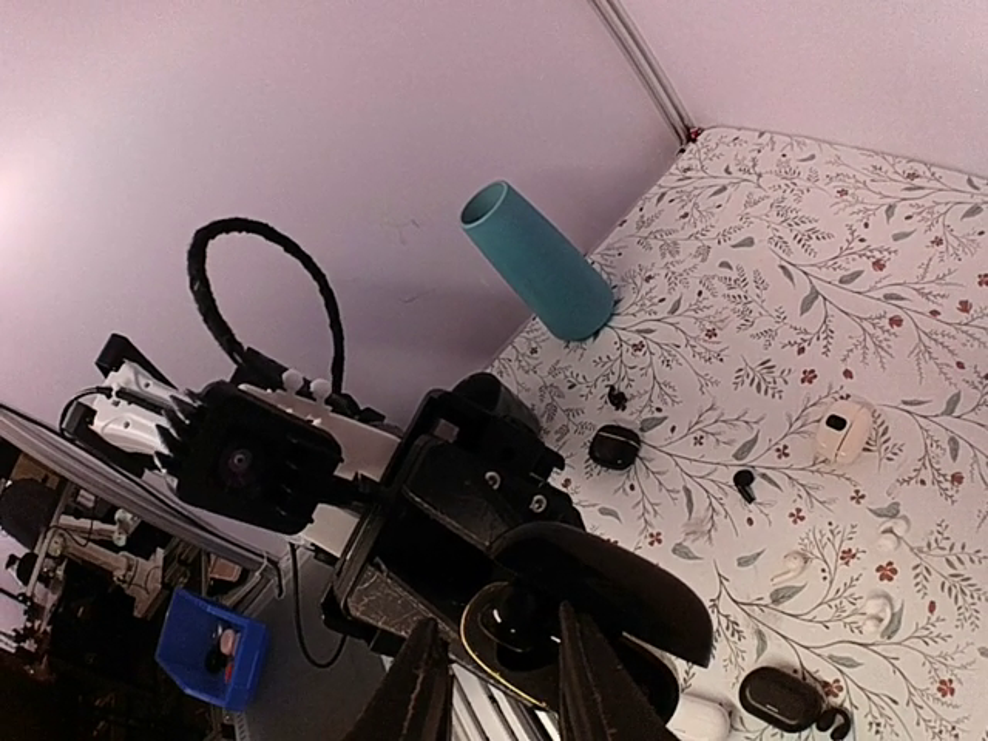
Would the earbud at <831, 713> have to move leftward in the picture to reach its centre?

Yes.

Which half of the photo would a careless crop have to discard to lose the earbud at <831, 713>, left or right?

Right.

